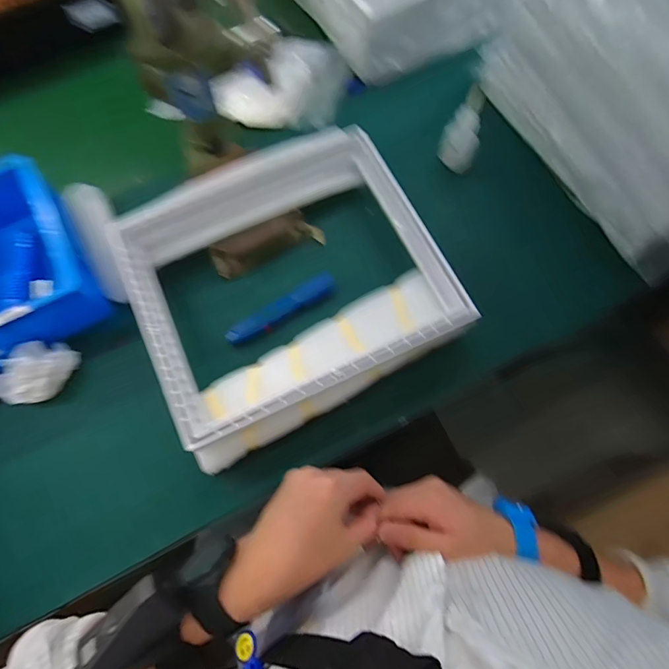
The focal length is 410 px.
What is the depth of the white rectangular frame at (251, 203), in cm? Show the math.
Edge pixels: (143, 341), (420, 219)
True size parallel to the image plane ≈ 34.8 cm
Size in the image = √((420 - 143)² + (341 - 219)²) = 303 px
Distance = focal length × true size / size in the image = 410 × 34.8 / 303 = 47.1 cm
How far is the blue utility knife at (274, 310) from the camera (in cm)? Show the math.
Edge pixels: (227, 342), (334, 279)
True size parallel to the image plane ≈ 15.0 cm
Size in the image = √((334 - 227)² + (342 - 279)²) = 124 px
Distance = focal length × true size / size in the image = 410 × 15.0 / 124 = 49.6 cm
